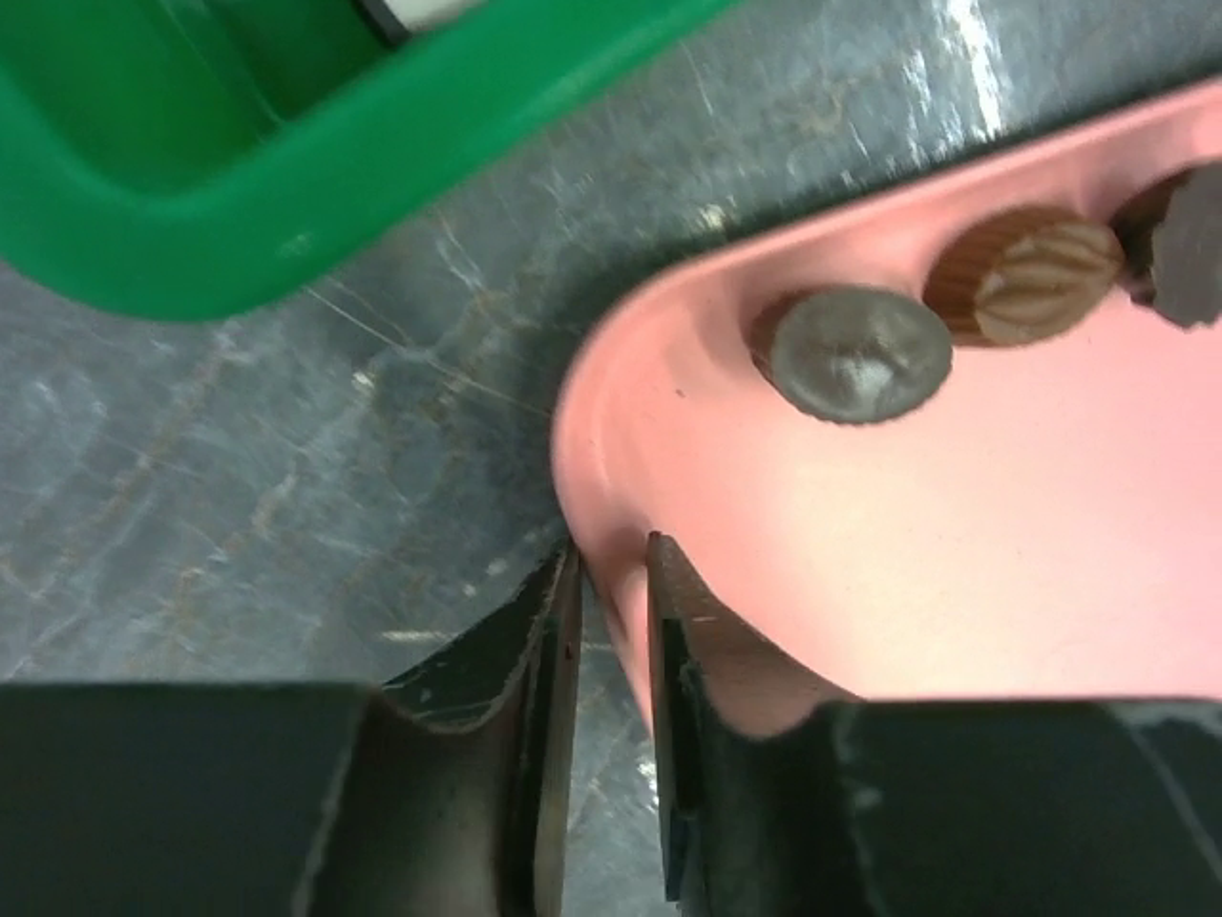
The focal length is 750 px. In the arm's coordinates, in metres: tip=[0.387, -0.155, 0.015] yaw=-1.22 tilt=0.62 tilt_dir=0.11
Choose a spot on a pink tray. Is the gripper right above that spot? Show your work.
Pink tray: at (1007, 539)
Spot straight below the gripper: (613, 555)
Gap right in the image ≈ 0.092 m
Gap up in the image ≈ -0.005 m, after correcting for the viewing angle (in raw pixels, the point is above the landing spot)
Image right, in the arm's axes = (cos(yaw), sin(yaw)) = (cos(-1.22), sin(-1.22)) = (0.344, -0.939)
Image up, in the arm's axes = (-sin(yaw), cos(yaw)) = (0.939, 0.344)
Move = gap right × image right + gap up × image up = 0.092 × (0.344, -0.939) + (-0.005) × (0.939, 0.344) = (0.027, -0.088) m
Target = tip + move = (0.387, -0.155) + (0.027, -0.088) = (0.414, -0.243) m
Distance to move = √(0.027² + (-0.088)²) = 0.092 m
Lined up (within 0.02 m)? 0.092 ≥ 0.02, so no
